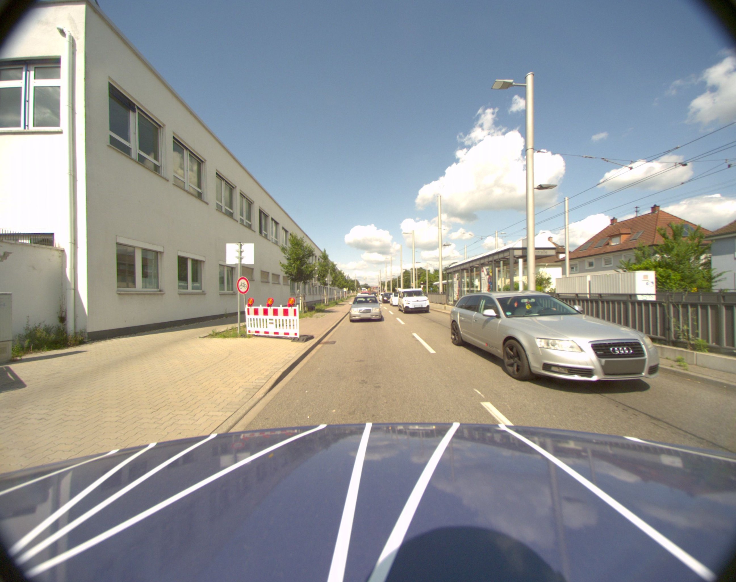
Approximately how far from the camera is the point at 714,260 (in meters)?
23.4

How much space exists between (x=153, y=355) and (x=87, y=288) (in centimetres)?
336

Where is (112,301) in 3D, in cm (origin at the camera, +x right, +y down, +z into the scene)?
(-820, 23, 827)

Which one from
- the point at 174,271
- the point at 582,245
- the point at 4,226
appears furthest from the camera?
the point at 582,245

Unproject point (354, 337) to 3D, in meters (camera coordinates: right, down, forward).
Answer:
(-0.57, 1.65, 9.83)

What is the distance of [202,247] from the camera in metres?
12.9

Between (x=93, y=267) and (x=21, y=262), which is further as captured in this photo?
(x=93, y=267)

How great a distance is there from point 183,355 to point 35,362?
2973 millimetres

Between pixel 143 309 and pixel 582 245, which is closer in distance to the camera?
pixel 143 309

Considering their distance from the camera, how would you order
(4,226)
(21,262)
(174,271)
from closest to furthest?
(21,262) < (4,226) < (174,271)

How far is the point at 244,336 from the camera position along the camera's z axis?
9.16m

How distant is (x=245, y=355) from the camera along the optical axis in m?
6.66

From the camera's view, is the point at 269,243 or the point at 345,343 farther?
the point at 269,243

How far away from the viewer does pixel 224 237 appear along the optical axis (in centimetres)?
1495

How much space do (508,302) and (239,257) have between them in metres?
8.72

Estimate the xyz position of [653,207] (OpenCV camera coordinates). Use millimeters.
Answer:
(35581, -10745, 32379)

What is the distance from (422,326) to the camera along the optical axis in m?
12.3

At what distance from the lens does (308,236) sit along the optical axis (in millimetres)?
37889

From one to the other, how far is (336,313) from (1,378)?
15708mm

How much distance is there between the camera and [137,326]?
915 centimetres

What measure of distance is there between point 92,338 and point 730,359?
46.5 ft

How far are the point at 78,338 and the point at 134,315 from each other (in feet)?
5.74

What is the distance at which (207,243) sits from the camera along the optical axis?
1333 centimetres
